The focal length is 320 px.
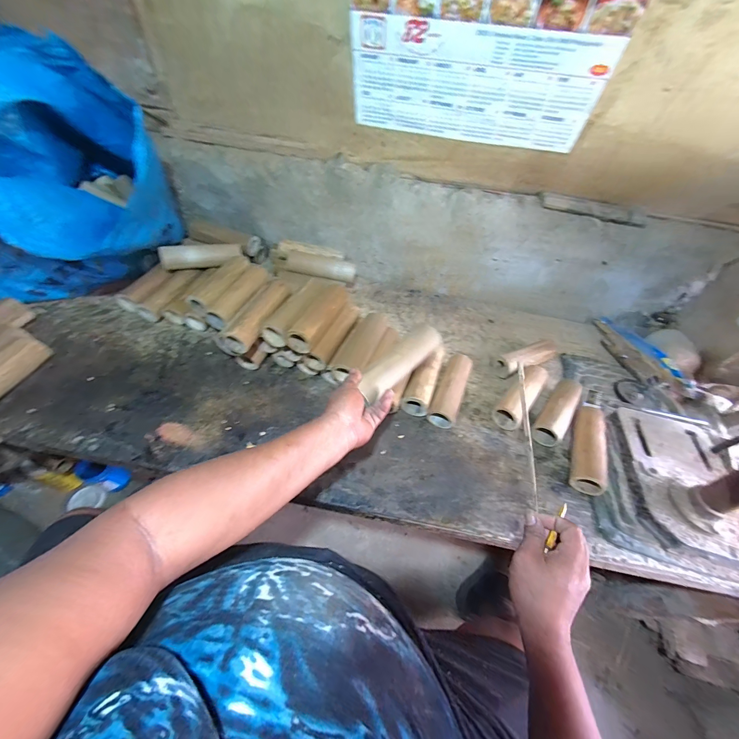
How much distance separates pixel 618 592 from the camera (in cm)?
82.7

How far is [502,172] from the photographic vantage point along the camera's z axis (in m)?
0.782

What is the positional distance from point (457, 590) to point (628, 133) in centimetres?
117.4

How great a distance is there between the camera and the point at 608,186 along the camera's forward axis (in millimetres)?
750

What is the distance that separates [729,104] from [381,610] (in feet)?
3.123

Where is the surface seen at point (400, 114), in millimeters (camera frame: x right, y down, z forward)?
(67, -561, 700)

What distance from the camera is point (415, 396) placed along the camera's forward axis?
0.637 metres

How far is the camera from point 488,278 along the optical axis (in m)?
0.933

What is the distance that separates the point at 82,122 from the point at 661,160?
1.162 m

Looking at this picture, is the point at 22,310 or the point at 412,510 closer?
the point at 412,510

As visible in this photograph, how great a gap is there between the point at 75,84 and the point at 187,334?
1.559 feet

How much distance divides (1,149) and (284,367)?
61.4cm

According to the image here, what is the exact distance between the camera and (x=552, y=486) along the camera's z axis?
1.956 ft

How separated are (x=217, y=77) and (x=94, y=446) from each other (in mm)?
840

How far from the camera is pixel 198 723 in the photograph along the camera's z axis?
0.195m

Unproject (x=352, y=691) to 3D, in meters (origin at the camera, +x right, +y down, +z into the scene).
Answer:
(-0.014, 0.259, 0.256)

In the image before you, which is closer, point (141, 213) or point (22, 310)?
point (141, 213)

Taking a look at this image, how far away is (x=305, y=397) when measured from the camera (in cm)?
67.5

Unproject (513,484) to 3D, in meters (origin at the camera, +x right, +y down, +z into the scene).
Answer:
(0.267, 0.213, 0.591)

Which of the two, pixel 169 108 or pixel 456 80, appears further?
pixel 169 108

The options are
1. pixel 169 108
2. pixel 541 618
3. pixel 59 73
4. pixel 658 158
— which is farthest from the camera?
pixel 169 108

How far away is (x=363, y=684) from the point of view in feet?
0.862

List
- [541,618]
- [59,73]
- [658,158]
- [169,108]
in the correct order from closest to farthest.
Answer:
[541,618], [59,73], [658,158], [169,108]
